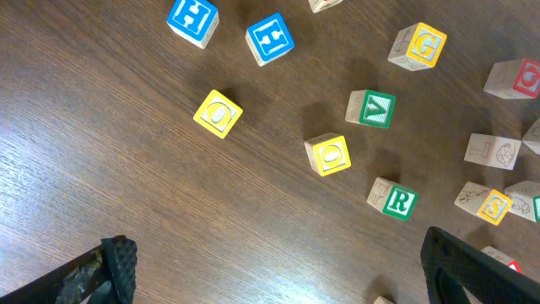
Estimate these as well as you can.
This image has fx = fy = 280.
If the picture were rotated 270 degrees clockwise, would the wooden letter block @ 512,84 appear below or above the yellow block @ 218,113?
Above.
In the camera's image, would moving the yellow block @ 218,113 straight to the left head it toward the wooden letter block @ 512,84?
No.
